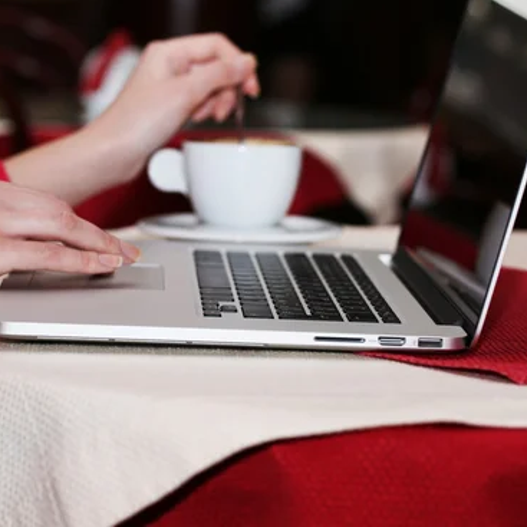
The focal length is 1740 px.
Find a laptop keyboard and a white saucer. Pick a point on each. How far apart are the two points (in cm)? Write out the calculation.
Laptop keyboard: at (289, 287), depth ~ 106.2 cm
White saucer: at (240, 236), depth ~ 126.8 cm
Difference across the image ~ 4.1 cm
Depth difference = 126.8 - 106.2 = 20.6 cm
Straight-line distance = sqrt(difference across the image**2 + depth difference**2) = sqrt(4.1**2 + 20.6**2) = 21.0 cm
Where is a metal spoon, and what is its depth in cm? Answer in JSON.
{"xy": [240, 115], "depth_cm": 143.0}
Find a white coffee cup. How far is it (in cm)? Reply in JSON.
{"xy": [231, 180], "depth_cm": 130.2}
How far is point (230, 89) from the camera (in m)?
1.41
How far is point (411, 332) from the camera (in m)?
0.98
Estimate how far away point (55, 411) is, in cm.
90.9
